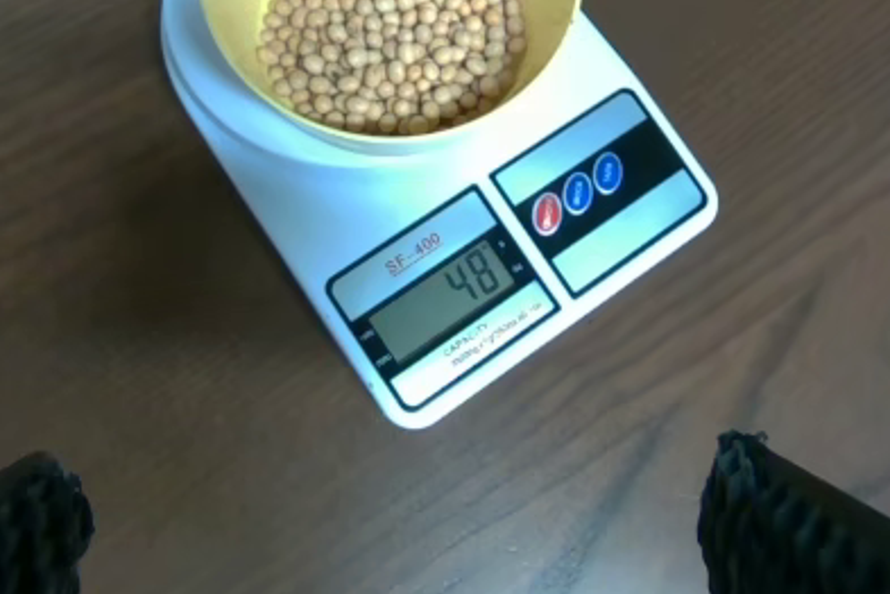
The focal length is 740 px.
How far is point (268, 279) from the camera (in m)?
0.286
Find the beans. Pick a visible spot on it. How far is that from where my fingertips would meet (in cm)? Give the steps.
Where the fingertips would meet: at (387, 493), depth ≈ 9.5 cm
Beans: at (390, 26), depth ≈ 25.9 cm
Ahead = object depth − fingertip depth = 25.9 − 9.5 = 16.4 cm
Right of the fingertips ≈ -0.1 cm
Down from the fingertips ≈ -10.6 cm
Total distance = √(ahead² + right² + down²) = √(16.4² + (-0.1)² + (-10.6)²) = 19.5 cm
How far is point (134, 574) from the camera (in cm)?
25.6
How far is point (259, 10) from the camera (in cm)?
26.5
